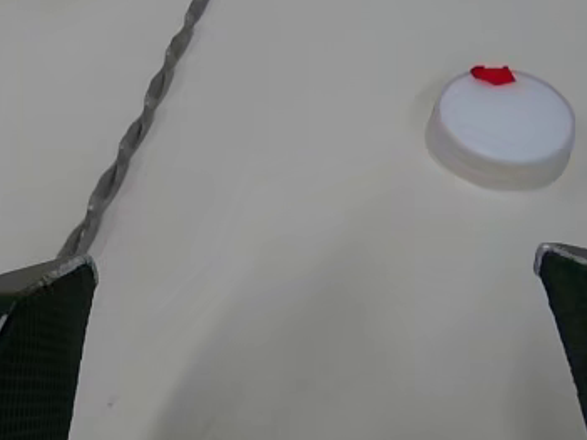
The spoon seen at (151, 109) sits 192 mm from the camera.
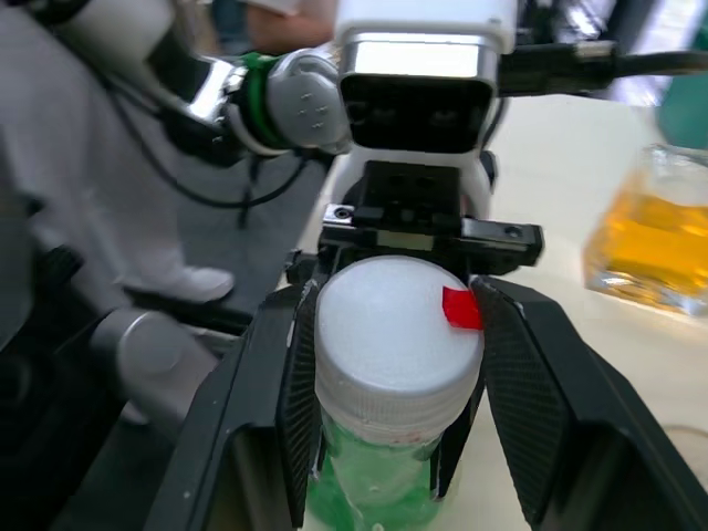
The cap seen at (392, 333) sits 95 mm from the camera.
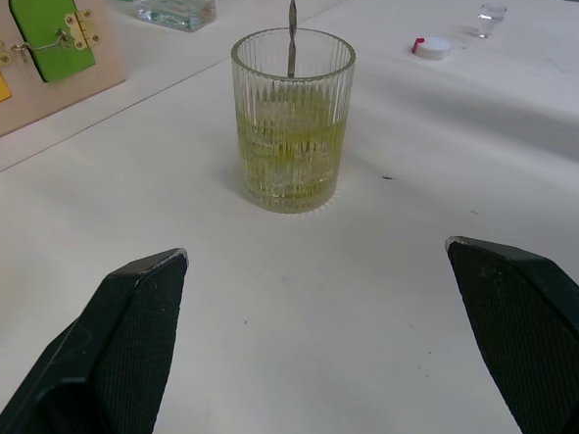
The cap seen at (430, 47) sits 407 mm from the camera.
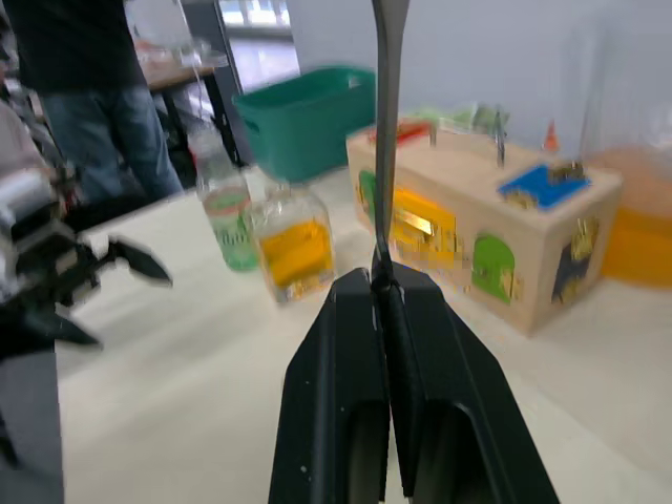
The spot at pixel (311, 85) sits 822 mm from the camera.
